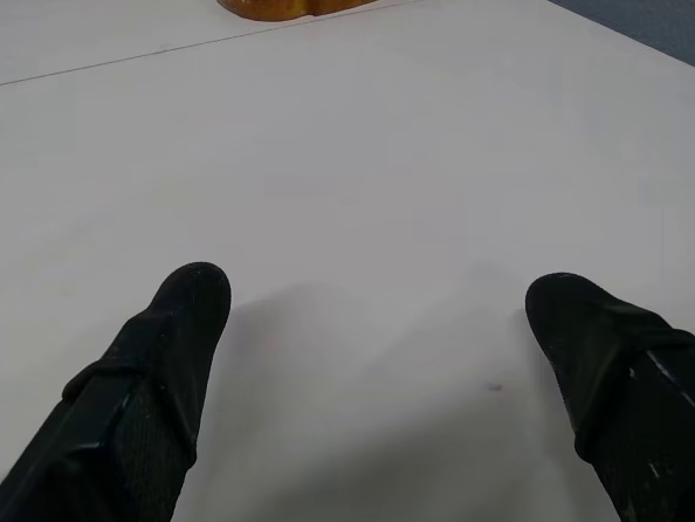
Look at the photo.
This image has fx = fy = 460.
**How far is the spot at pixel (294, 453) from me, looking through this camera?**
4.0 inches.

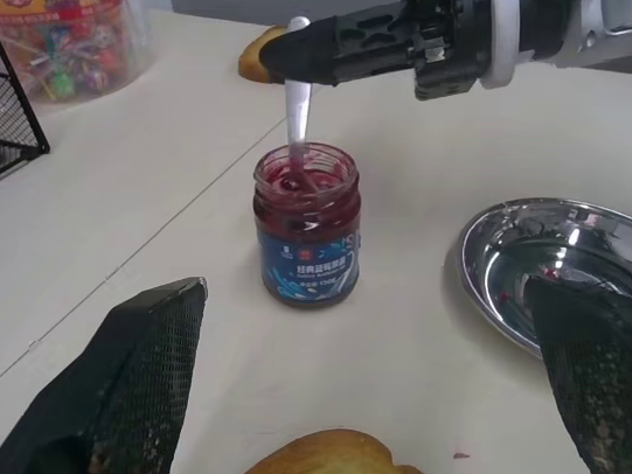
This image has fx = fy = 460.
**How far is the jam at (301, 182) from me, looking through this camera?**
9.6 inches.

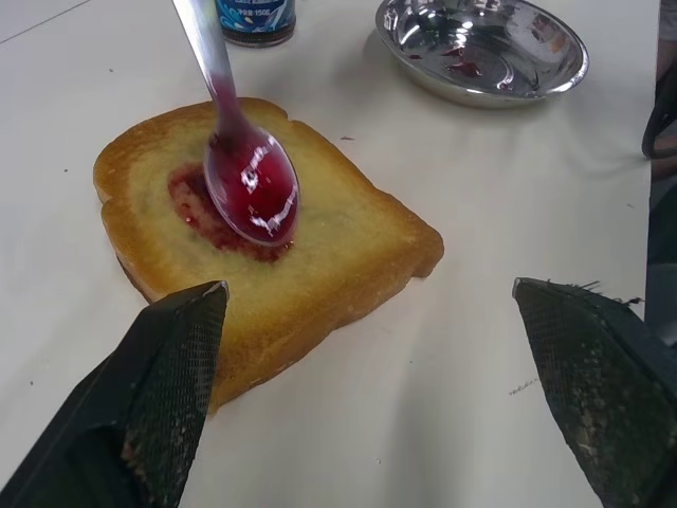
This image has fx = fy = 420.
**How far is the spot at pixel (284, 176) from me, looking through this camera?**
5.7 inches.

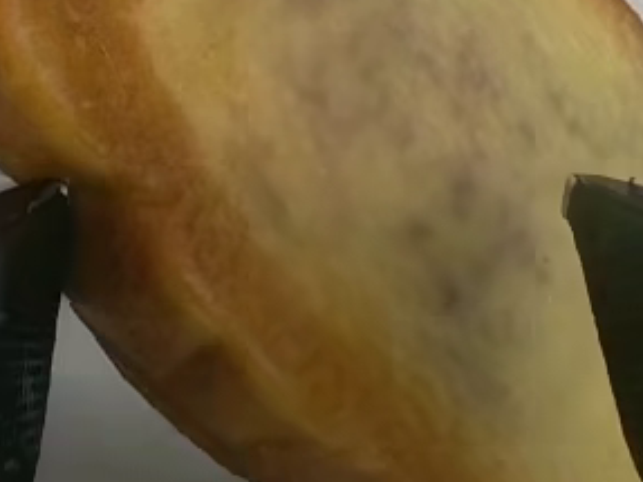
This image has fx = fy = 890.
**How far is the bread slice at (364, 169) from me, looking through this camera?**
4.2 inches.

